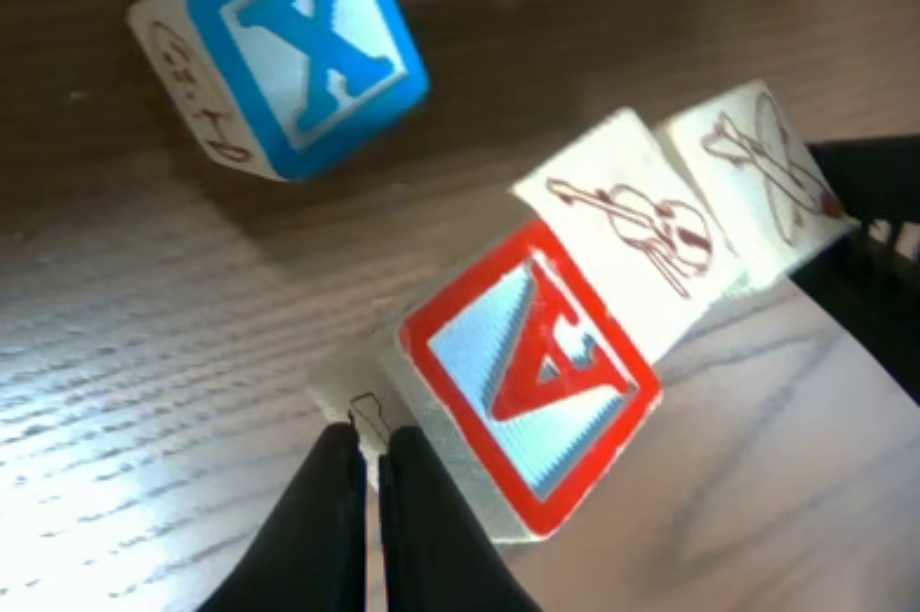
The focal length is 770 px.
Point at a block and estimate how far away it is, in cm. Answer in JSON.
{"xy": [274, 38], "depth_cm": 10.6}
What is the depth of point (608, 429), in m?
0.093
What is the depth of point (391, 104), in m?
0.117
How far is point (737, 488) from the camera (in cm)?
23.9
